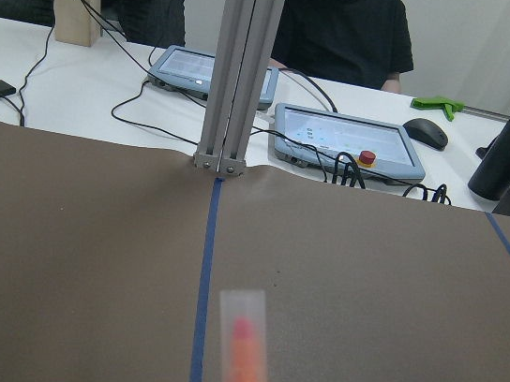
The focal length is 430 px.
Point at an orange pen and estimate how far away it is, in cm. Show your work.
Location: (243, 306)
Endpoints: (222, 363), (265, 362)
Size in the image = √((265 - 222)² + (363 - 362)²) = 43 px
True size ≈ 1.6 cm
Distance from the camera = focal length × true size / size in the image = 430 × 1.6 / 43 = 16.0 cm
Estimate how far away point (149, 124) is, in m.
0.89
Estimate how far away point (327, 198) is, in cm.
59.6
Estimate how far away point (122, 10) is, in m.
1.35
